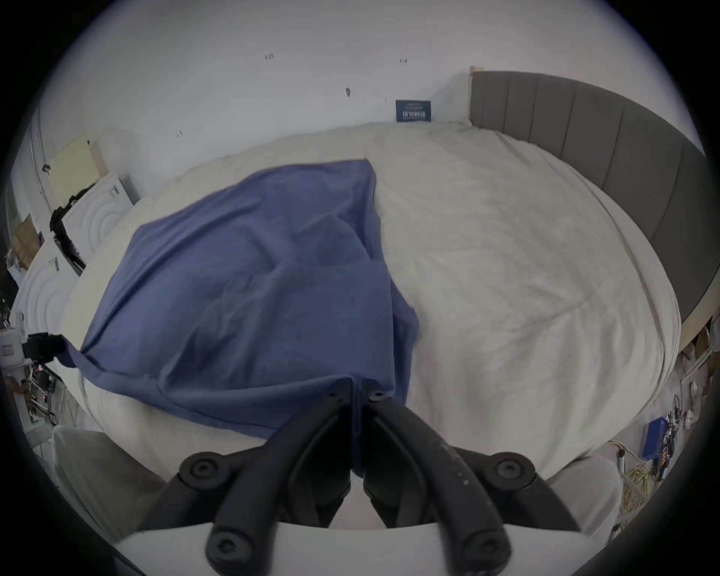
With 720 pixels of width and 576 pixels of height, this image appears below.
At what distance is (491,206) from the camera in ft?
0.86

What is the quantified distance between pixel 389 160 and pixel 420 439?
454 millimetres

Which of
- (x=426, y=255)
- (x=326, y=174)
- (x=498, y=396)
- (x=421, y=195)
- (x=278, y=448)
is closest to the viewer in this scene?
(x=278, y=448)

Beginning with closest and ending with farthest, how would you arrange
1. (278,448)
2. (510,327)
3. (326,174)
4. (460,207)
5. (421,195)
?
(278,448) < (510,327) < (460,207) < (421,195) < (326,174)

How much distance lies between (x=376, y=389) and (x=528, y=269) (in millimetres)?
218

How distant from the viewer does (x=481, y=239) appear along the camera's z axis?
0.734 feet

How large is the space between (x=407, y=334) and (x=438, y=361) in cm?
3.3

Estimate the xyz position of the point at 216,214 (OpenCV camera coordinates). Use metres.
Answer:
(-0.240, -0.125, 0.291)

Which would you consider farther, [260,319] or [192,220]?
[192,220]

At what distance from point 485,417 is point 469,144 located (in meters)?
0.62

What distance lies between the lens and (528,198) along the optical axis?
0.27 m

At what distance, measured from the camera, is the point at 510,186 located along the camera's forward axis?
0.961 feet

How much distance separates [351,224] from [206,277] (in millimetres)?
189

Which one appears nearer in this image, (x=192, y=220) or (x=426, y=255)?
(x=426, y=255)

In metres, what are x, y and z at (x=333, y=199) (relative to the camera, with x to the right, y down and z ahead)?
(-0.036, -0.123, 0.276)

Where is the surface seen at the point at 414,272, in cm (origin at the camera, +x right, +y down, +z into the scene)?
(5.4, -1.6, 20.5)

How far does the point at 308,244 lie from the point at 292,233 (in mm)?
33

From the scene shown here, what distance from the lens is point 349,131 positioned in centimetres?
69.0

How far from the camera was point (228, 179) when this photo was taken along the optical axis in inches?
18.75

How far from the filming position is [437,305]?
180 mm

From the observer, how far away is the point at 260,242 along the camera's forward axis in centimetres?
23.8

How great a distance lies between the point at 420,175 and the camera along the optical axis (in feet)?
1.08

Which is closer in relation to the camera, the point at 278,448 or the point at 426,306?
the point at 278,448
